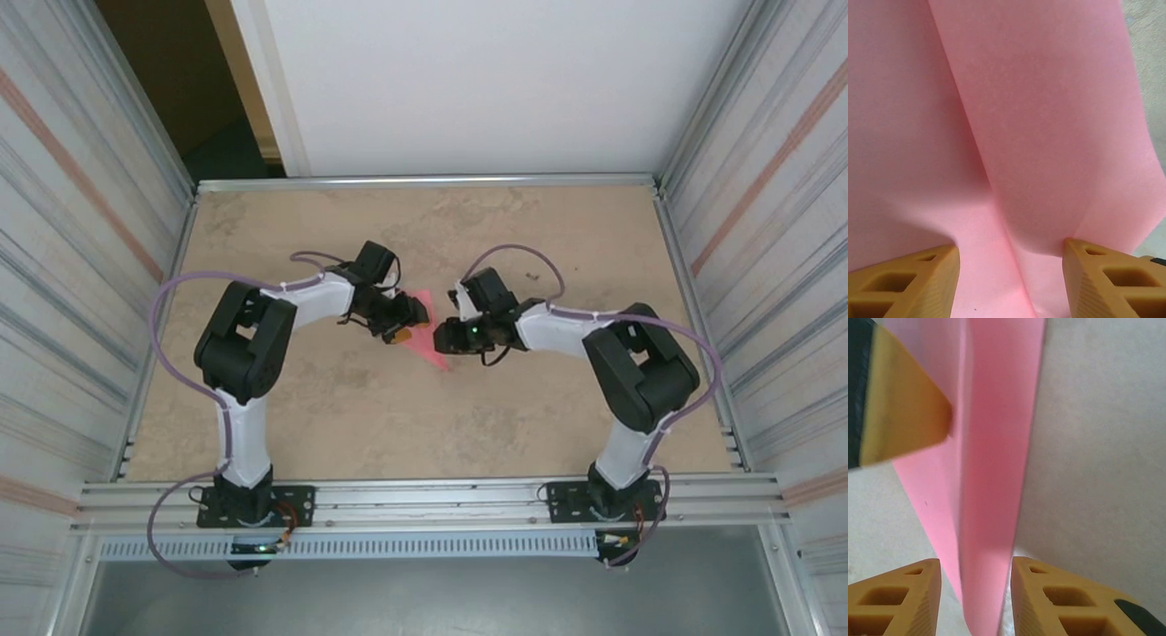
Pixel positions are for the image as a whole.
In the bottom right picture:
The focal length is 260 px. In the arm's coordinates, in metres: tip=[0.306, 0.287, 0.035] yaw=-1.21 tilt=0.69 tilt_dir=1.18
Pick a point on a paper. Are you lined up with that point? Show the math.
Paper: at (995, 483)
Going straight down, the gripper lands at: (1003, 552)
Offset right in the picture ≈ -0.004 m
Offset up in the picture ≈ 0.029 m
Picture right, in the arm's axes = (cos(yaw), sin(yaw)) = (cos(-1.21), sin(-1.21)) = (0.353, -0.936)
Picture up, in the arm's axes = (-sin(yaw), cos(yaw)) = (0.936, 0.353)
Move = offset right × picture right + offset up × picture up = -0.004 × (0.353, -0.936) + 0.029 × (0.936, 0.353) = (0.026, 0.014) m
Goal = tip + move = (0.306, 0.287) + (0.026, 0.014) = (0.332, 0.301) m
Distance to move = √(0.026² + 0.014²) = 0.030 m
Lined up (within 0.02 m)? 0.030 ≥ 0.02, so no
